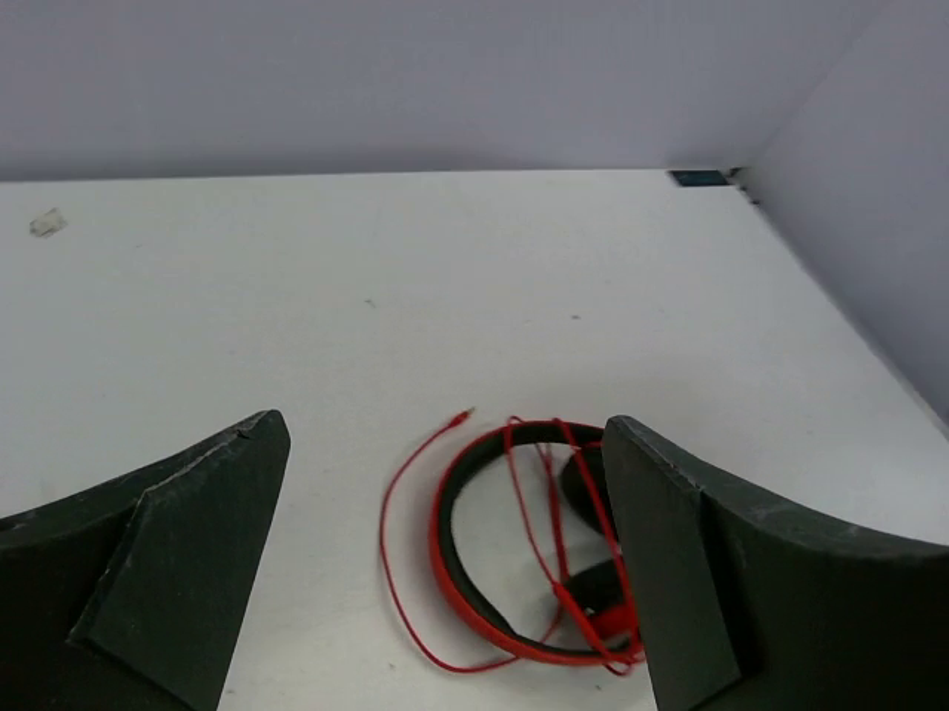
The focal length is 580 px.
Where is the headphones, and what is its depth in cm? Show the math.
Location: (595, 596)
Endpoints: (504, 427), (547, 663)
Span in the image = sqrt((547 - 504)^2 + (663 - 427)^2) = 240 px
Actual span ≈ 16.2 cm
Distance from the camera = focal length * actual span / span in the image = 580 * 16.2 / 240 = 39.1 cm
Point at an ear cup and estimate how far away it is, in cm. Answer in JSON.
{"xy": [574, 489], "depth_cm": 44.3}
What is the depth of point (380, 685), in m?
0.35
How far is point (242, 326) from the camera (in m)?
0.45
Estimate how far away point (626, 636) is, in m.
0.37
